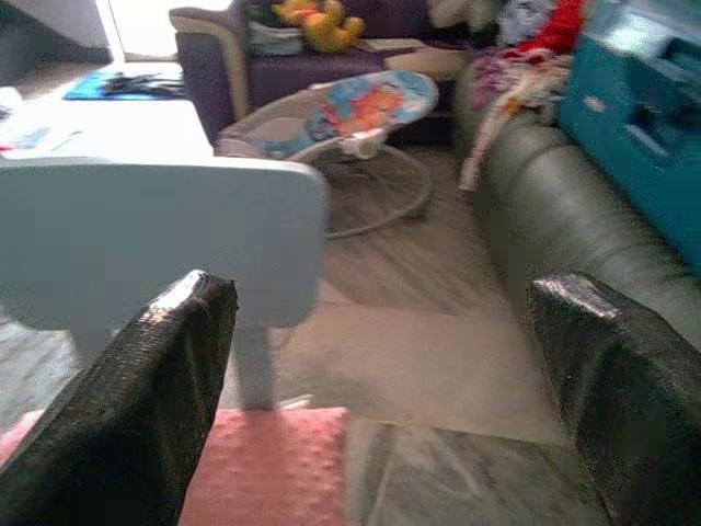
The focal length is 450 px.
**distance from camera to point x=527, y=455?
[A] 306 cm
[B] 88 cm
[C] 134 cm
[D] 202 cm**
[B] 88 cm

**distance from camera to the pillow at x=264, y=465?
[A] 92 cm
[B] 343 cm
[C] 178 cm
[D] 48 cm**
[D] 48 cm

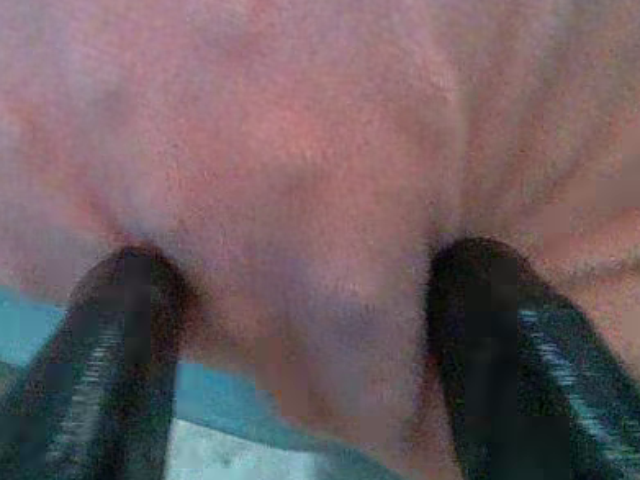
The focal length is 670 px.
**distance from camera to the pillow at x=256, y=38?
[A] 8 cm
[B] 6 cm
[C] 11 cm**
[A] 8 cm

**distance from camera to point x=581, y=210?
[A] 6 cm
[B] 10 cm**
[B] 10 cm

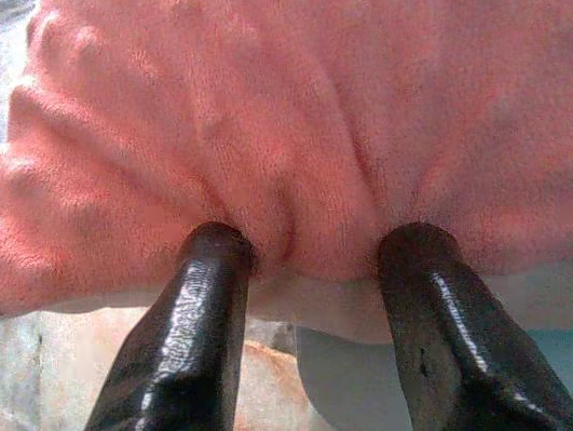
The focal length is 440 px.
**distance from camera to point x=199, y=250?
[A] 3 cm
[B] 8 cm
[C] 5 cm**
[B] 8 cm

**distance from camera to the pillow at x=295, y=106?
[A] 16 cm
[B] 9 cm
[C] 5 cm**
[B] 9 cm

